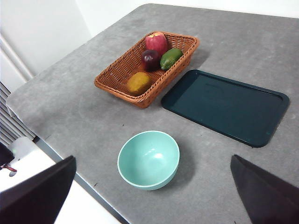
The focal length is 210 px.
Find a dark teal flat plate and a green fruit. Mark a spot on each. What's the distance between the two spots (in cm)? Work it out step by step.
Dark teal flat plate: pixel (226, 105), depth ~ 50.2 cm
Green fruit: pixel (170, 58), depth ~ 58.9 cm
Gap across the image ~ 18.4 cm
Depth gap = 58.9 - 50.2 = 8.7 cm
Distance = sqrt(gap across the image**2 + depth gap**2) = sqrt(18.4**2 + 8.7**2) = 20.4 cm
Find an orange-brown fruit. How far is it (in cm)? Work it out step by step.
Pixel: (138, 82)
Edge pixels: (128, 89), (150, 76)
Span in the image = sqrt((150 - 128)**2 + (89 - 76)**2) = 26 px
Actual span ~ 6.9 cm
Depth = focal length * actual span / span in the image = 210 * 6.9 / 26 = 55.7 cm
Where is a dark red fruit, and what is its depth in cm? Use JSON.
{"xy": [150, 59], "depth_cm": 60.2}
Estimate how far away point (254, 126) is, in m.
0.446
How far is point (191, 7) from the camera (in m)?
0.902
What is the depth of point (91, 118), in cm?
57.9
